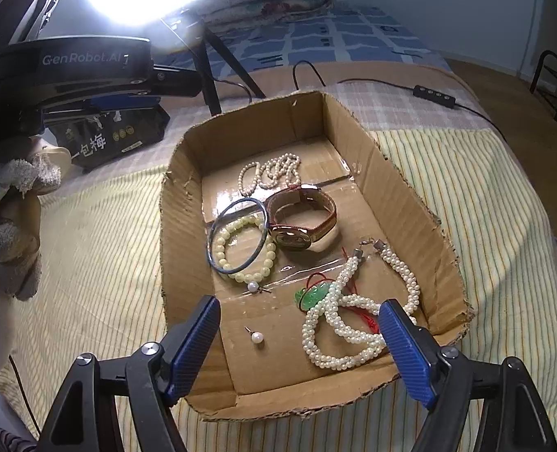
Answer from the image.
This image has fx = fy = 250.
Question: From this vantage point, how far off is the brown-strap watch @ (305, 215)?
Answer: The brown-strap watch @ (305, 215) sits about 22.8 centimeters away.

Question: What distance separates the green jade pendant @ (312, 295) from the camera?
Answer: 18.2 centimeters.

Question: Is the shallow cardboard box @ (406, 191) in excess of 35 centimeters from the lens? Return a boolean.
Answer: false

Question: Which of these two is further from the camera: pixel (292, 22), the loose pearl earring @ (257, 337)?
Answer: Pixel (292, 22) lies farther out.

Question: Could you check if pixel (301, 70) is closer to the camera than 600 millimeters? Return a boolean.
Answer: true

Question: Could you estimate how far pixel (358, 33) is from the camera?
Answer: Approximately 58.6 centimeters.

